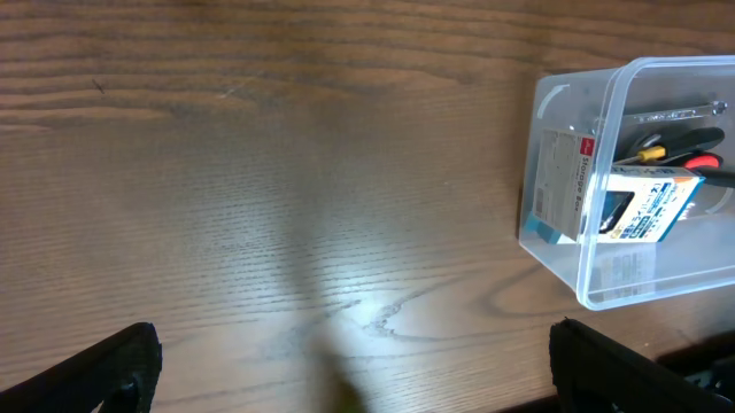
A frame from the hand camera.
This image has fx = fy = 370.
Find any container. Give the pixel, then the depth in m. (575, 247), 0.278 m
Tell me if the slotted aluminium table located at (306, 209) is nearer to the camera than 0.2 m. I can't spot any slotted aluminium table.
